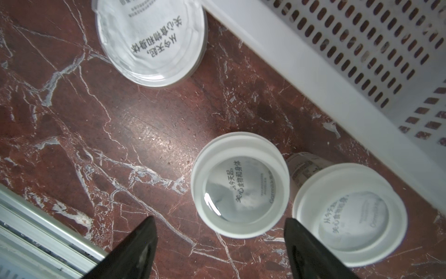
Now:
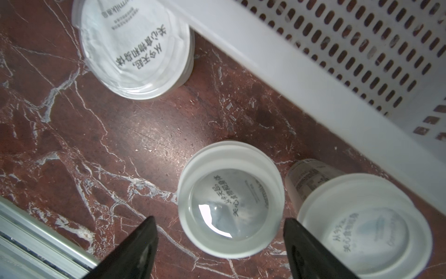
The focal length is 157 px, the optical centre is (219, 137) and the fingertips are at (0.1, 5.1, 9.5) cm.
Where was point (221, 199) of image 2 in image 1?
[228, 182]
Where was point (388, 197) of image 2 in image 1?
[373, 183]
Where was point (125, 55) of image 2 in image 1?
[140, 43]
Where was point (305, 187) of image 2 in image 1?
[301, 176]
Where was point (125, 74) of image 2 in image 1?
[139, 61]
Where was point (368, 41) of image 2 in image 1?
[362, 46]
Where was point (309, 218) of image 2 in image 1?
[304, 203]
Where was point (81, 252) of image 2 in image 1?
[79, 238]
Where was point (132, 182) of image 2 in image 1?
[134, 170]
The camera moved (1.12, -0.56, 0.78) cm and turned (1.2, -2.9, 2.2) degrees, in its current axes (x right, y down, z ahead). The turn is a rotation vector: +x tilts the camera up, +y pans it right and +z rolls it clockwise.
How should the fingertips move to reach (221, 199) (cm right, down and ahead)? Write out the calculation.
Match in image 1: (228, 182)
Lens distortion: small
Without the rotation = (228, 182) rotated by (-1.2, 2.9, -2.2) degrees = (238, 185)
Parallax in x = 238 - 221 = 17 px
Pixels from centre = 238 - 219 = 19 px
Depth = (focal length · move right - pixels from centre · move ahead) / parallax = (157 · 1.12 - 19 · 0.78) / 17 = (175.84 - 14.82) / 17 = 161.02 / 17 = 9.5 cm
Right of the camera ≈ 0.1 cm
Down from the camera ≈ 3.5 cm
From the fingertips = (right, down, depth) - fingertips = (0.1, 3.5, 9.5) - (0.1, 5.1, 9.5) = (0.0, -1.6, 0.0) cm
Between the fingers? maybe
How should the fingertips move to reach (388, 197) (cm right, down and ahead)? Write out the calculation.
Match in image 1: (373, 183)
Lens distortion: small
Without the rotation = (373, 183) rotated by (-1.2, 2.9, -2.2) degrees = (392, 183)
Parallax in y = 183 - 197 = -14 px
Pixels from centre = 183 - 137 = 46 px
Depth = (focal length · move down - pixels from centre · move ahead) / parallax = (157 · (-0.56) - 46 · 0.78) / (-14) = (-87.92 - 35.88) / (-14) = -123.8 / (-14) = 8.8 cm
Right of the camera ≈ 9.5 cm
Down from the camera ≈ 3.2 cm
From the fingertips = (right, down, depth) - fingertips = (9.5, 3.2, 8.8) - (0.1, 5.1, 9.5) = (9.4, -1.9, -0.7) cm
Between the fingers? no
